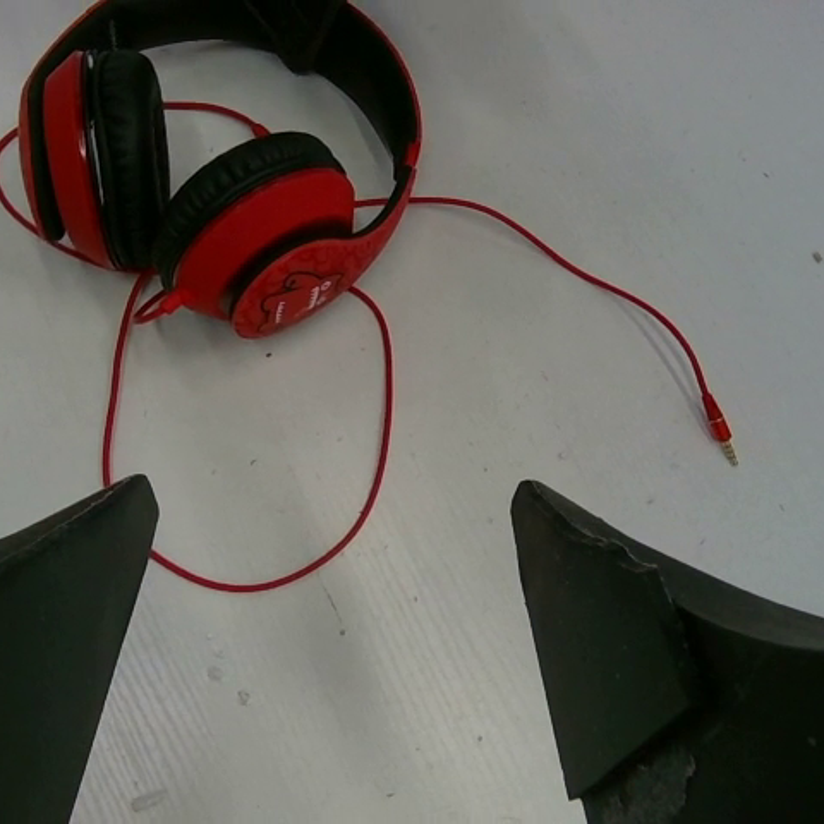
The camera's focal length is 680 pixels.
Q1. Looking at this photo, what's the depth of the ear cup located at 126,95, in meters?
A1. About 0.255 m.

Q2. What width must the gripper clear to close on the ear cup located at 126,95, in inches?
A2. Best guess: 1.1 in.

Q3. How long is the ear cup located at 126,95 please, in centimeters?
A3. I make the ear cup located at 126,95 about 8.3 cm.

